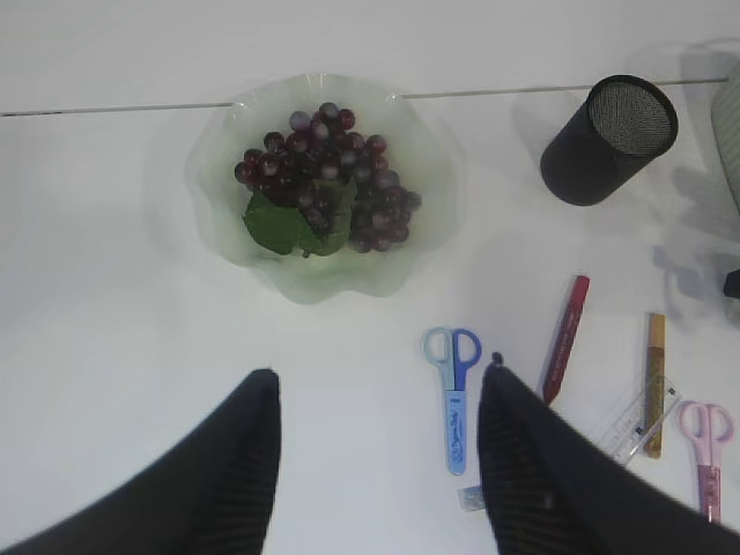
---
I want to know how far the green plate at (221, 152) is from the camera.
about 19.3 in
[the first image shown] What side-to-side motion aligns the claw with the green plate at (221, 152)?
5.2 in to the left
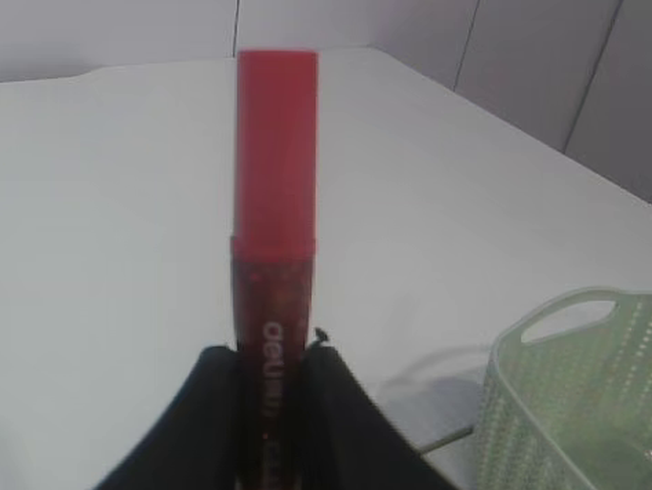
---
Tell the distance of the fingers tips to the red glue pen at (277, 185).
about 1.6 in
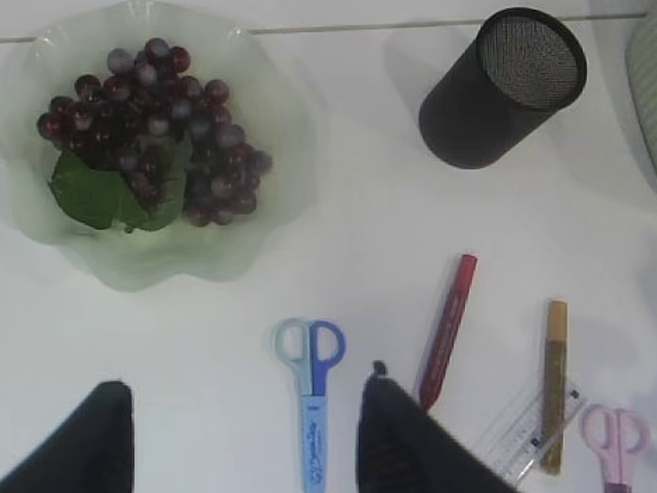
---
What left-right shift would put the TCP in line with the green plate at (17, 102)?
6.0 in to the left
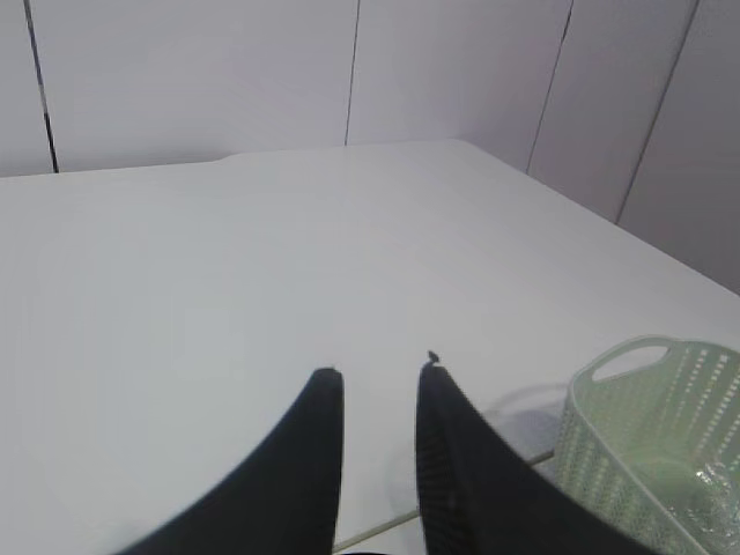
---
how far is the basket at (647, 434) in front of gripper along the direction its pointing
about 8.7 in
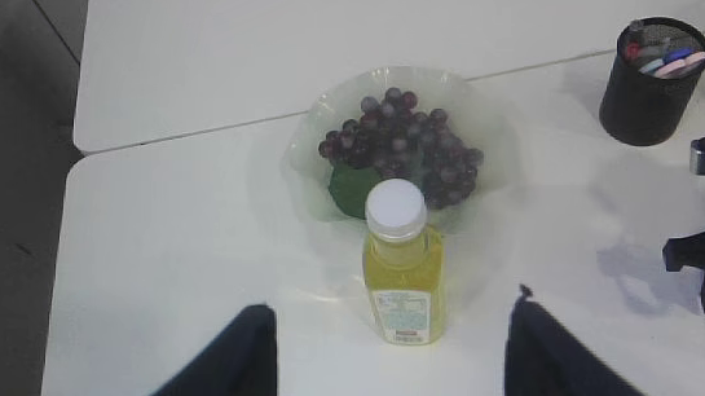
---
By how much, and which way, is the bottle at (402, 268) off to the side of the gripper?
0.5 in to the right
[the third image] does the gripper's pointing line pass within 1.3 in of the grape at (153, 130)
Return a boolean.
false
